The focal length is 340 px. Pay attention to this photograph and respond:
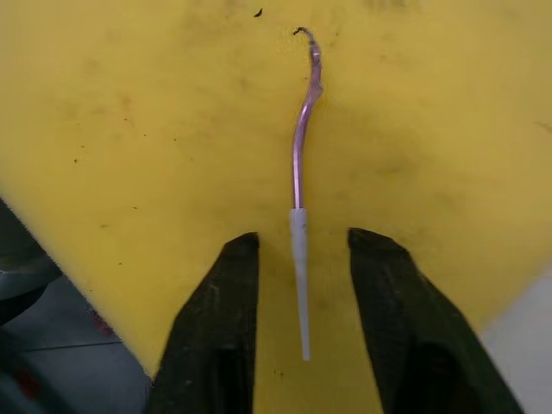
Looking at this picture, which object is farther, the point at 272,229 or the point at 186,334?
the point at 272,229

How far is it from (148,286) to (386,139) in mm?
91

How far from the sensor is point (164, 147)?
0.112 metres

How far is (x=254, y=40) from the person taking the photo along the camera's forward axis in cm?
11.7

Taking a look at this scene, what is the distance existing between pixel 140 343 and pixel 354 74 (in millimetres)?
112

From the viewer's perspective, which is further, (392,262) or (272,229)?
(272,229)

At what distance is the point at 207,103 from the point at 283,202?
0.139ft

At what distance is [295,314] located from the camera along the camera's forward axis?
0.338ft

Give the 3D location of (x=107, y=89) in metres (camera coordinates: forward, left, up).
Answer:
(0.115, 0.058, 0.039)

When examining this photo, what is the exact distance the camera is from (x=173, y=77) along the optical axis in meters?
0.115

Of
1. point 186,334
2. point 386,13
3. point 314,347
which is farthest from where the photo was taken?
point 386,13

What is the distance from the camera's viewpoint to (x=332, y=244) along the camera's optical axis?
10.8 centimetres

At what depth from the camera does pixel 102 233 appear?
107mm

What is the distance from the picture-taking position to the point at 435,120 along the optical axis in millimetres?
116

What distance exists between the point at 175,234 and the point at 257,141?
4.0 cm

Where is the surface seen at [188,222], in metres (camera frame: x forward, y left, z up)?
(0.108, 0.028, -0.006)

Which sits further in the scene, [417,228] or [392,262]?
[417,228]

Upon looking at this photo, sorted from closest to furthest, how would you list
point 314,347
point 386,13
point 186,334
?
point 186,334 → point 314,347 → point 386,13

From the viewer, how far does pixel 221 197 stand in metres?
0.110

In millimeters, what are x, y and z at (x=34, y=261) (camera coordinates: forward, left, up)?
(279, 204, -49)

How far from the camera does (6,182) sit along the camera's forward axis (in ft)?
0.359

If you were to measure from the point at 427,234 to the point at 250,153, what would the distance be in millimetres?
64

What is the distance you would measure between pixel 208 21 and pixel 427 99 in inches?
3.19
